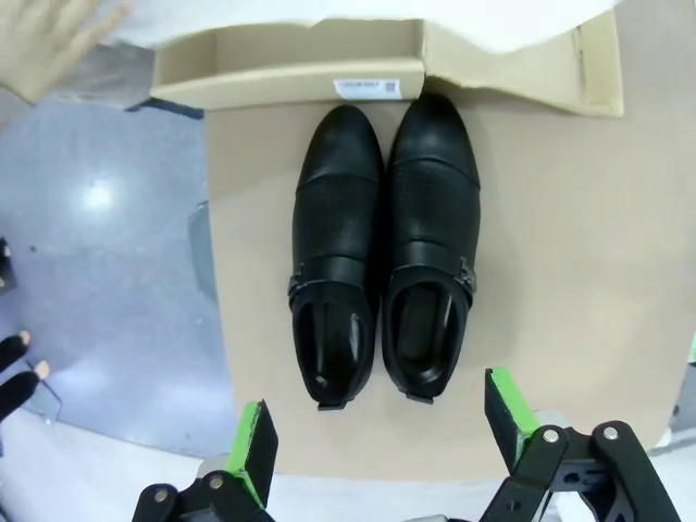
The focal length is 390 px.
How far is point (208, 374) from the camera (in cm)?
149.2
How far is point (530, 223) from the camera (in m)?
0.37
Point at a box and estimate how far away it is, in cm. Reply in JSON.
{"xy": [288, 67], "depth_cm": 24.2}
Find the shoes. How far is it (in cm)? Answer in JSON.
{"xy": [427, 212], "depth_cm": 32.1}
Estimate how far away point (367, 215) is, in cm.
32.9
